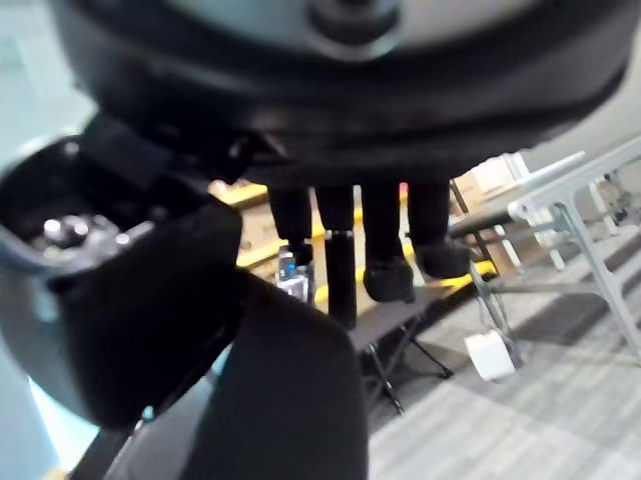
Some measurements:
In this image, the depth of the surface at (402,84) is roughly 0.046m.
The surface at (548,411) sits 0.998m from the camera.
The real-world distance between the surface at (259,157) and the surface at (464,407) is approximately 1.433m.
As for the surface at (587,439) and the surface at (259,157), the farther away is the surface at (587,439).
The segment joining the surface at (613,457) and the surface at (402,84) has a length of 1.168m.
The estimated distance from the surface at (587,439) to the surface at (562,199) is 0.723m.
